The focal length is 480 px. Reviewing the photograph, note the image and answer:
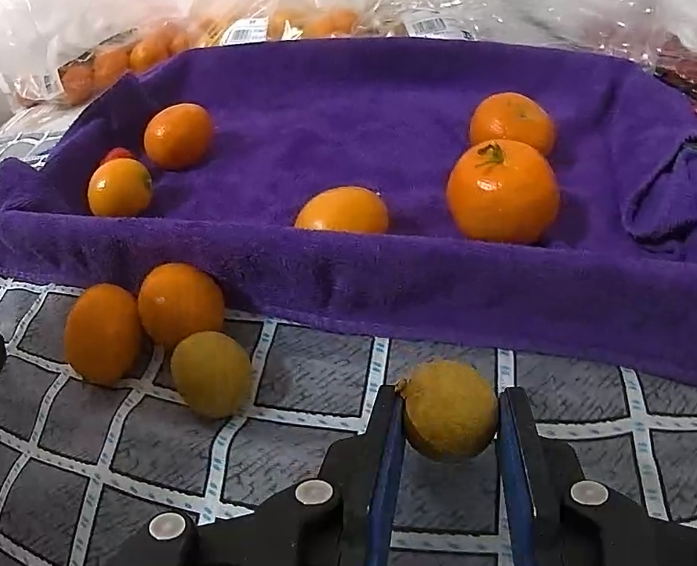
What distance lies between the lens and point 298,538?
70 millimetres

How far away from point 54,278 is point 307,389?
0.484 ft

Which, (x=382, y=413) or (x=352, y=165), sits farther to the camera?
(x=352, y=165)

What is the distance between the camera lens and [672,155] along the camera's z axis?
178mm

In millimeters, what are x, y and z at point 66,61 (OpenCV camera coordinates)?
(-250, -179, 328)

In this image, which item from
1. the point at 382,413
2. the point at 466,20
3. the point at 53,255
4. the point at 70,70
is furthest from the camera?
the point at 70,70

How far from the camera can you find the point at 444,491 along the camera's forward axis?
123 millimetres

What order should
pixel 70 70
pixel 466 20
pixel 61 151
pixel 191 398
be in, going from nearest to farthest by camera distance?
1. pixel 191 398
2. pixel 61 151
3. pixel 466 20
4. pixel 70 70

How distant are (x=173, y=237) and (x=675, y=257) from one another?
0.192 m

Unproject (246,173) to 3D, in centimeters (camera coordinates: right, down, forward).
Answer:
(-5.5, -5.6, 24.7)

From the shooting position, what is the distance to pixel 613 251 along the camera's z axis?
17.4 centimetres

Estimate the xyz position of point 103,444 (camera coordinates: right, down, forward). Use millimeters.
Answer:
(-87, 54, 146)

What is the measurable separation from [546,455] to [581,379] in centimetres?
6.4

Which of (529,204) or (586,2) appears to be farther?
(586,2)

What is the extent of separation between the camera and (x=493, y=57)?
27.3 cm

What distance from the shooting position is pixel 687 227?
15.3 centimetres

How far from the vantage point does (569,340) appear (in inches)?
5.62

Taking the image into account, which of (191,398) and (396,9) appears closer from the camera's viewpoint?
(191,398)

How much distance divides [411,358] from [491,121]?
122 mm

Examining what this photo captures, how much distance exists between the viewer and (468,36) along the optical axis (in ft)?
0.947

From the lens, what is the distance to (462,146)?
0.239m

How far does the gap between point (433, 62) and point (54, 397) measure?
28.0 cm

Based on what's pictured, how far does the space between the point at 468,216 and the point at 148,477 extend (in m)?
0.144
